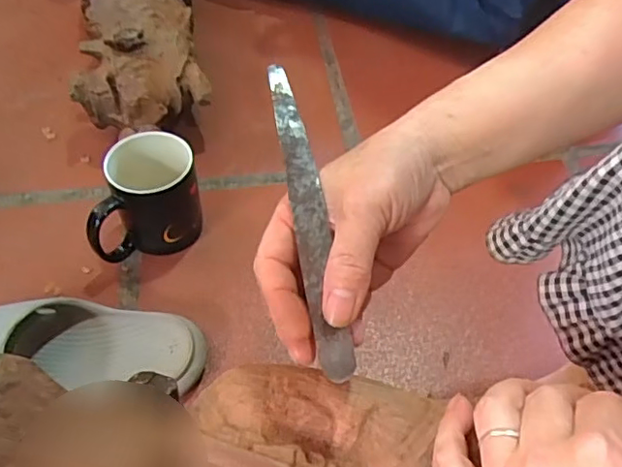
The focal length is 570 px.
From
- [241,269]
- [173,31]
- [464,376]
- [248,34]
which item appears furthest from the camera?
[248,34]

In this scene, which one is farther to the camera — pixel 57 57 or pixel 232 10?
pixel 232 10

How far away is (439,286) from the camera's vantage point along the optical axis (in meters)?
0.57

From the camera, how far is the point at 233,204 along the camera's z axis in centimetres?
62.3

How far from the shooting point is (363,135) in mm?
691

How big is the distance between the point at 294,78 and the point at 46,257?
37.7 centimetres

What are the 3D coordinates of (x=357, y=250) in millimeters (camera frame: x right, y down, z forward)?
(22, 8, 271)

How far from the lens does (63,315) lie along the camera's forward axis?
0.51 metres

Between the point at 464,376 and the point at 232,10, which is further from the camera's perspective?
the point at 232,10

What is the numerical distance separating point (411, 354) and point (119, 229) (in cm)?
31.3

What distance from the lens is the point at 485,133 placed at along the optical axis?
303 millimetres

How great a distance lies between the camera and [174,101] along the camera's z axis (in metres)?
0.61

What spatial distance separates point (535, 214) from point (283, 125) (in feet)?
0.48

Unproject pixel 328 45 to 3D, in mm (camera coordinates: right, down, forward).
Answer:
(24, -256, 777)

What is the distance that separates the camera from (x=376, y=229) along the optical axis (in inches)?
10.78

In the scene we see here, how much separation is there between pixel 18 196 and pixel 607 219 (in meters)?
0.57

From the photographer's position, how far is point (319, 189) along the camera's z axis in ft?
0.98

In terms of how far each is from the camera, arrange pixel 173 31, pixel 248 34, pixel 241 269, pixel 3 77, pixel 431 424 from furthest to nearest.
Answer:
pixel 248 34
pixel 3 77
pixel 173 31
pixel 241 269
pixel 431 424

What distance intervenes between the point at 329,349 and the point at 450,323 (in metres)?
0.30

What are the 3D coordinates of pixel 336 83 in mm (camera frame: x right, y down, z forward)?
(34, -196, 748)

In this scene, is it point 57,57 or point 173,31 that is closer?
point 173,31

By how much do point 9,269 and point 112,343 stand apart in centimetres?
15.5

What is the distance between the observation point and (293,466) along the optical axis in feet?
0.95
